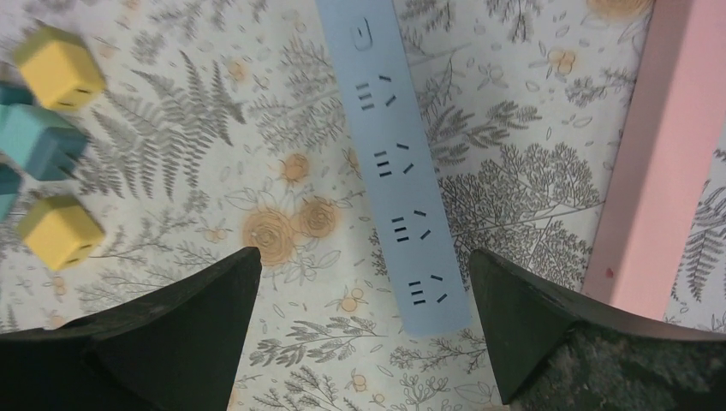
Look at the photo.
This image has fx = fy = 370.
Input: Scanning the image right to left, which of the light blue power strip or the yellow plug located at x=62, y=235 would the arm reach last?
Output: the yellow plug
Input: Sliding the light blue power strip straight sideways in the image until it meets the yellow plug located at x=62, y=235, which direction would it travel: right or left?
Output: left
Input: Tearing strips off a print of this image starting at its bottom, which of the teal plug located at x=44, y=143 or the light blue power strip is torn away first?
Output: the teal plug
